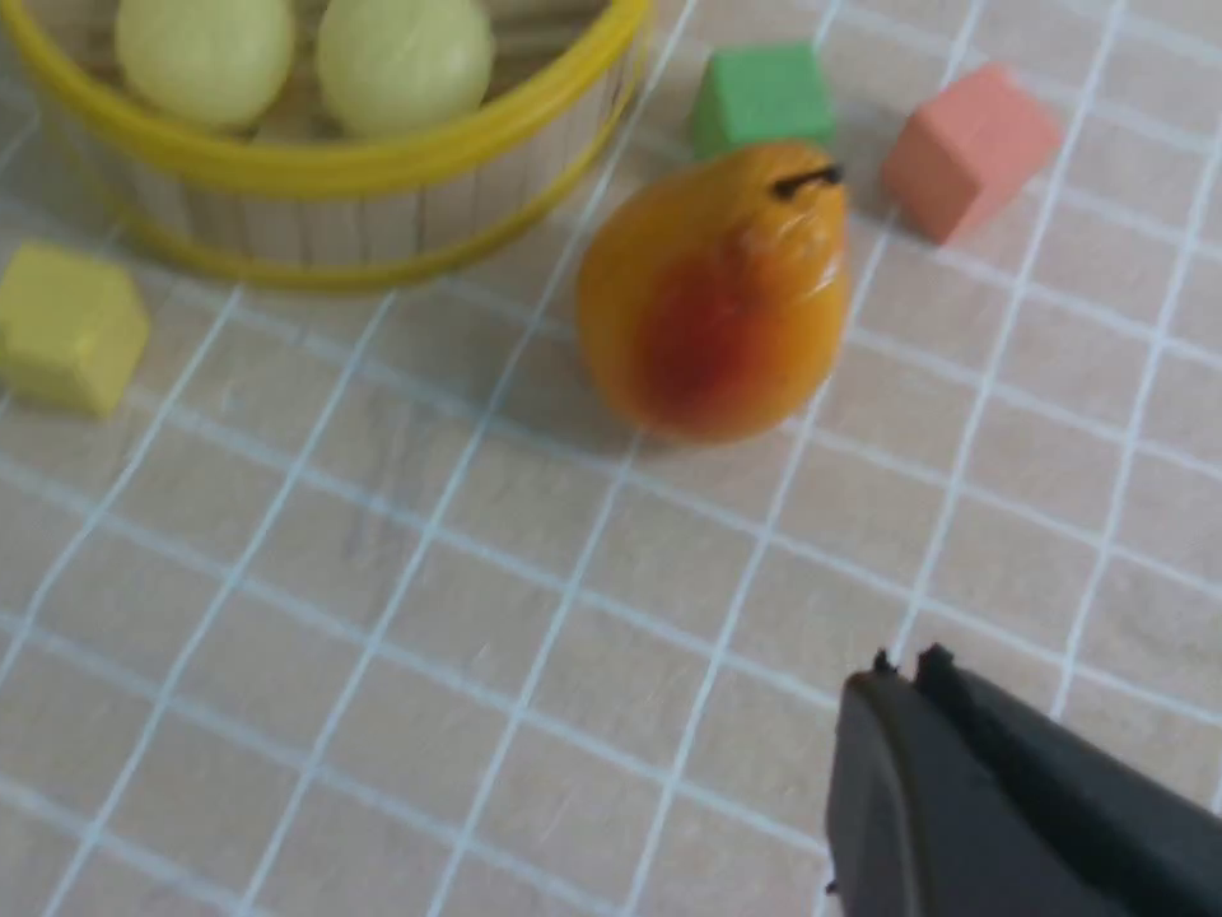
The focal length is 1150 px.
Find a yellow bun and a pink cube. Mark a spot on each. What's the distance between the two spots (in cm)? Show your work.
Yellow bun: pixel (205, 49), depth: about 35.7 cm
Pink cube: pixel (980, 138), depth: about 36.6 cm
Difference across the image: about 24.4 cm
Depth difference = 36.6 - 35.7 = 0.9 cm
Straight-line distance = sqrt(difference across the image^2 + depth difference^2) = sqrt(24.4^2 + 0.9^2) = 24.4 cm
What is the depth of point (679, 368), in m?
0.318
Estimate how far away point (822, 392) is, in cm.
38.1
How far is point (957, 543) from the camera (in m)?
0.358
